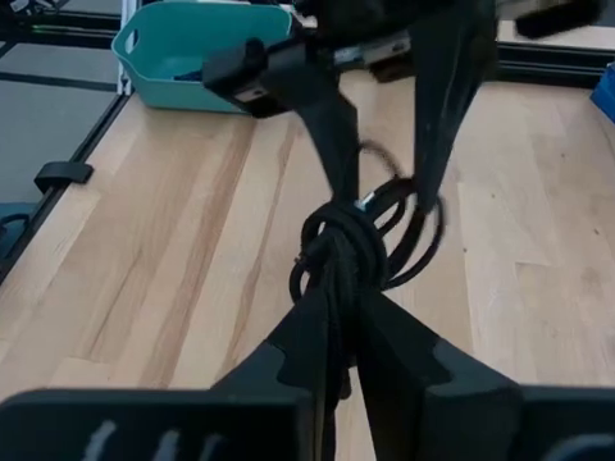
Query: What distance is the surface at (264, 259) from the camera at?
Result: 37.6 cm
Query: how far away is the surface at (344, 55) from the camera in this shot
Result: 18.5 cm
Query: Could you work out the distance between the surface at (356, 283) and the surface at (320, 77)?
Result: 10.4 cm
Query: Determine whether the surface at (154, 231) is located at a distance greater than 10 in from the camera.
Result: yes
